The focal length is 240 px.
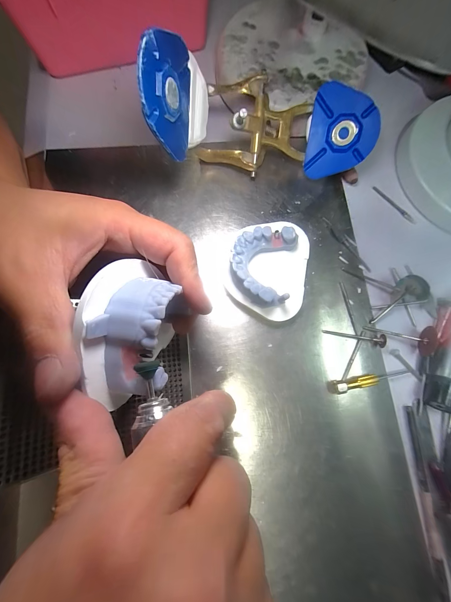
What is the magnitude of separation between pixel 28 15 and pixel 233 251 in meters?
0.245

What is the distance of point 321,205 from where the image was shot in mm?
217

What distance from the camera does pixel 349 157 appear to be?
7.86 inches

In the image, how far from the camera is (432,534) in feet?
0.535

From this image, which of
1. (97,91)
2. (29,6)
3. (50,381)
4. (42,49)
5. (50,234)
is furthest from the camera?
(97,91)

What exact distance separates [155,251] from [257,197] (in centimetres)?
13.1

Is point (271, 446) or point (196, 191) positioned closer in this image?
point (196, 191)

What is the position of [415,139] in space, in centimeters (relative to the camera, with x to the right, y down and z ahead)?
(17.3, -14.8, 22.0)

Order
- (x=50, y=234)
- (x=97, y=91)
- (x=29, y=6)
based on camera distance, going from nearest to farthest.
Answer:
(x=50, y=234)
(x=29, y=6)
(x=97, y=91)

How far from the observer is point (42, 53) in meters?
0.215

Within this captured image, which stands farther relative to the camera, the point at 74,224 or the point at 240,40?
the point at 240,40

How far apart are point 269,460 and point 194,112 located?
0.316 metres

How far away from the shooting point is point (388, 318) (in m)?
0.200

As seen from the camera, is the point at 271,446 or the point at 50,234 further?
the point at 271,446

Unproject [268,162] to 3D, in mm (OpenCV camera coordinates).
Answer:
(40, -129, 224)

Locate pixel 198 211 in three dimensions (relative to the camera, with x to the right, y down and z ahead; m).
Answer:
(-0.024, -0.077, 0.210)

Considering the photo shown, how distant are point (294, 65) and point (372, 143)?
10.4cm

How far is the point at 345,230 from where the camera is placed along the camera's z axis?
213mm

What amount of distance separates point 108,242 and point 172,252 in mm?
33

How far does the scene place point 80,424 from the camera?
0.322ft

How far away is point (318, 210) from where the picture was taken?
21.6 cm

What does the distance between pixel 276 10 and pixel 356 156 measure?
16.9cm

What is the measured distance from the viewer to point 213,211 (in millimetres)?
211
